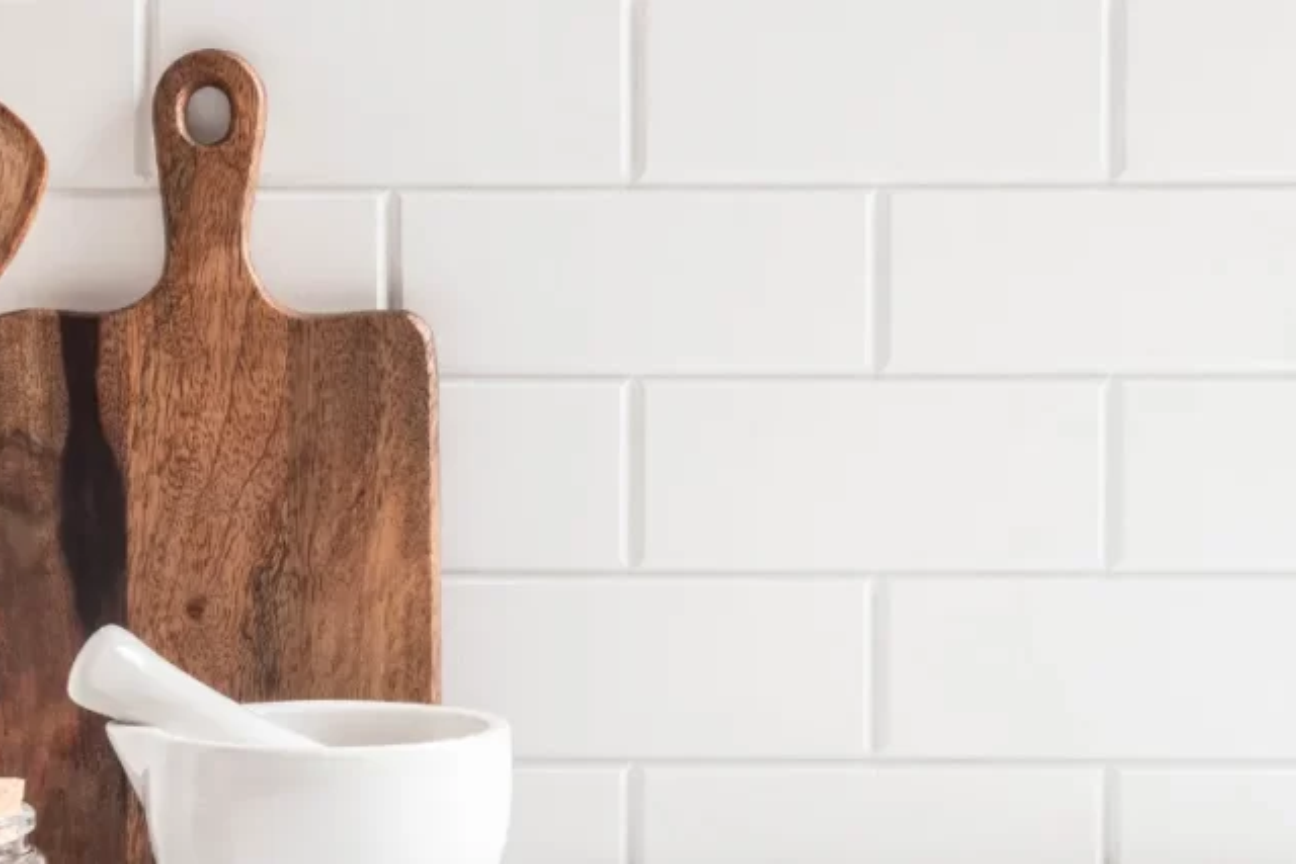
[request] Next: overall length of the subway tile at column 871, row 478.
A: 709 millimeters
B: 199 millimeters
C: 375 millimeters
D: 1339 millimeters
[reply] B: 199 millimeters
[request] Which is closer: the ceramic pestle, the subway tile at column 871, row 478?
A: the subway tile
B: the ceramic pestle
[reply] B: the ceramic pestle
